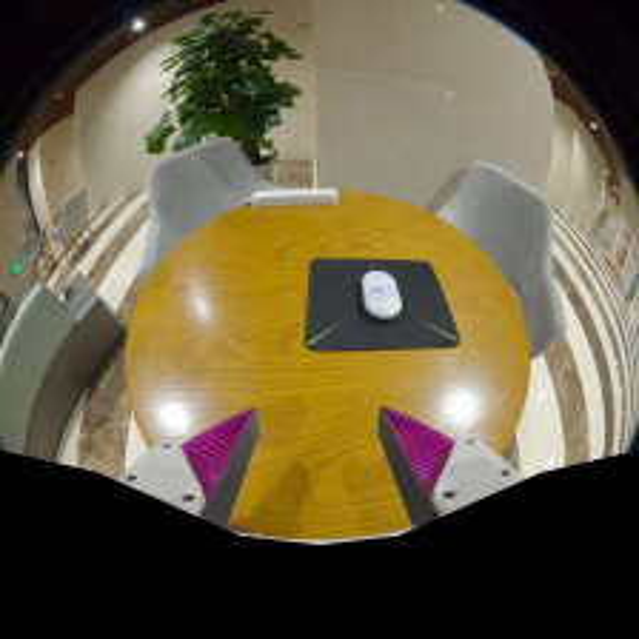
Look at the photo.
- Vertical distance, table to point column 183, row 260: 0.0 inches
